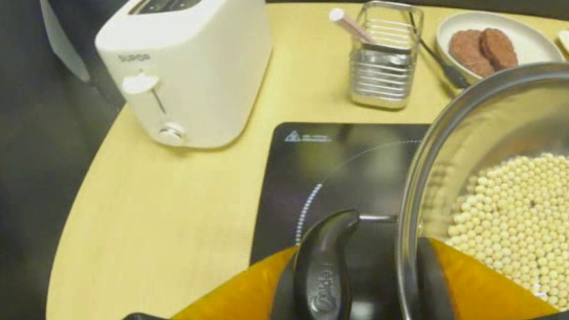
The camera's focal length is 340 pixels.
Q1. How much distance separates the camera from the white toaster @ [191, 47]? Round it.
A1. About 27cm.

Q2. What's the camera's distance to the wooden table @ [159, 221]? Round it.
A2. Around 35cm.

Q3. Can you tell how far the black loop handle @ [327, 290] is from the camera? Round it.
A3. About 11cm from the camera.

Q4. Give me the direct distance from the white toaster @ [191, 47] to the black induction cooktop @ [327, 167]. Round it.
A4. ~17cm

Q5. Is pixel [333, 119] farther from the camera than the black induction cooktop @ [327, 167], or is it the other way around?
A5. Pixel [333, 119] is the more distant one.

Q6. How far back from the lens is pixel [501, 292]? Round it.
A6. The camera is 9cm from pixel [501, 292].

